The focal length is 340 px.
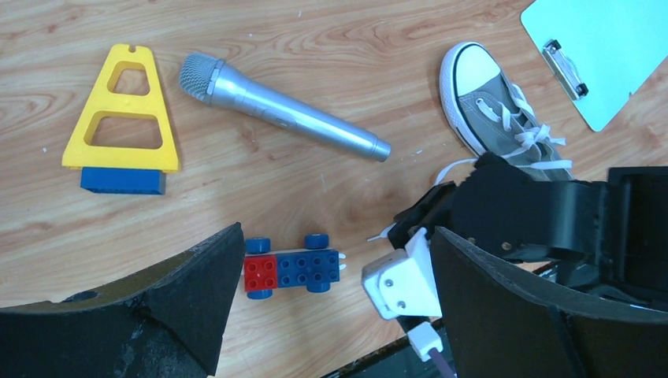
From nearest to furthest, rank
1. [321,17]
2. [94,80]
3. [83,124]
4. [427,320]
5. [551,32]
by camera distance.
[427,320] → [83,124] → [94,80] → [321,17] → [551,32]

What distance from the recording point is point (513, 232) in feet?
0.614

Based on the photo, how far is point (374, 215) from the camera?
41.6 cm

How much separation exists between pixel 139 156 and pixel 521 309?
0.341 meters

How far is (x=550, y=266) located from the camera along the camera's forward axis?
48.9 cm

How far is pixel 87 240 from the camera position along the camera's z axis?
1.085 feet

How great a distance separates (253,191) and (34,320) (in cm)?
33.6

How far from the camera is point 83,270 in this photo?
12.97 inches

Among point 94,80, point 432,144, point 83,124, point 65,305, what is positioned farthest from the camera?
point 432,144

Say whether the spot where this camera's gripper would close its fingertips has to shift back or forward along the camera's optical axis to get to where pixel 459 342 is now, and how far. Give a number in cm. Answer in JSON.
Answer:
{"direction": "back", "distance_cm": 3.6}

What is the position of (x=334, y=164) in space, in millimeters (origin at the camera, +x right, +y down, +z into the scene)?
(-7, -32, 404)

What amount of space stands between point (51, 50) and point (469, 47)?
0.448 meters

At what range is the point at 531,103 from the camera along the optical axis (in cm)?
49.0

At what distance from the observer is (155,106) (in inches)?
13.01

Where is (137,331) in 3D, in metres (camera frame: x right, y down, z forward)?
(-0.042, 0.029, 0.070)

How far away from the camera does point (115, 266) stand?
1.106 ft

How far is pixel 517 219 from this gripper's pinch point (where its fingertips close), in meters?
0.106

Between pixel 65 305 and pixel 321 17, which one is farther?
pixel 321 17

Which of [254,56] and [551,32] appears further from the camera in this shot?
[551,32]

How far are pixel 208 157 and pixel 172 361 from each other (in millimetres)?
307

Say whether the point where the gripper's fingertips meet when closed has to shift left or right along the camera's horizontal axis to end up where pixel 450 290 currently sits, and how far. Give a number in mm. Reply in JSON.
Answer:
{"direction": "right", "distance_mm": 42}

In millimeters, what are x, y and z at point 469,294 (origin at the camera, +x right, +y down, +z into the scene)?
(40, 32, 106)

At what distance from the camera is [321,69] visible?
40.3 centimetres

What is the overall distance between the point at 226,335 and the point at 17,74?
1.070 feet

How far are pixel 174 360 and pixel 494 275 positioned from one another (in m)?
0.087

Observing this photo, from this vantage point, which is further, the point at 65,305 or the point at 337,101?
the point at 337,101

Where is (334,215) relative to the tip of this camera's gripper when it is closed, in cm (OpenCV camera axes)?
(-0.5, 1.0, 25.3)
